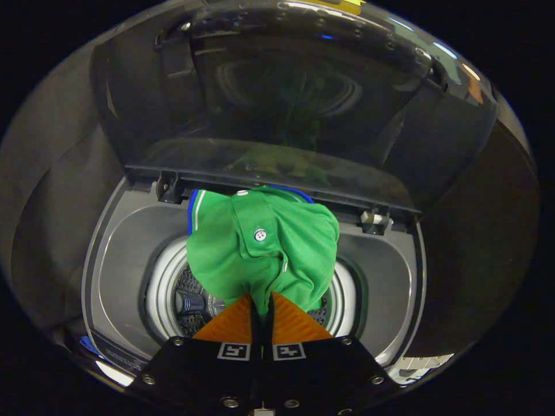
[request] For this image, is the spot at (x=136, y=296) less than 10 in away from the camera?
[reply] Yes.
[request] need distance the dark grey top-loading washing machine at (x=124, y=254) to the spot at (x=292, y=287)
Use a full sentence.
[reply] As the crow flies, the dark grey top-loading washing machine at (x=124, y=254) to the spot at (x=292, y=287) is 7.3 in.
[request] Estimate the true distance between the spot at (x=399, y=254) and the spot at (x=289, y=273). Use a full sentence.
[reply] The vector from the spot at (x=399, y=254) to the spot at (x=289, y=273) has a length of 6.0 in.
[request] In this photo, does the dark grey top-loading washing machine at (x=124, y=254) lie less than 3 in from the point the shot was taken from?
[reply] No.
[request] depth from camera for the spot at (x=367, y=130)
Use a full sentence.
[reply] The distance between the lens and the spot at (x=367, y=130) is 6.1 in.
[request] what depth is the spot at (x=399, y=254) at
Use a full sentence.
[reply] Relative to the camera, the spot at (x=399, y=254) sits at a depth of 7.7 in.
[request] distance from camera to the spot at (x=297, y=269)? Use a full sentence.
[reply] The spot at (x=297, y=269) appears at a camera distance of 5.6 in.
